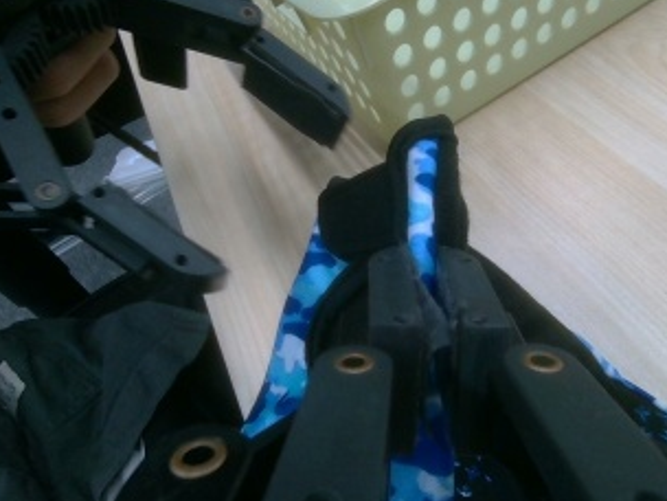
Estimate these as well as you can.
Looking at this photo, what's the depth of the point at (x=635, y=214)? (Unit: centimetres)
17.9 cm
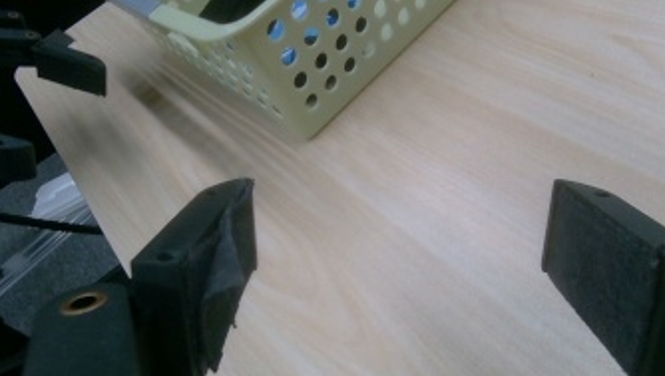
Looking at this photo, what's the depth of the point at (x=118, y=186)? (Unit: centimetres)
27.8 cm
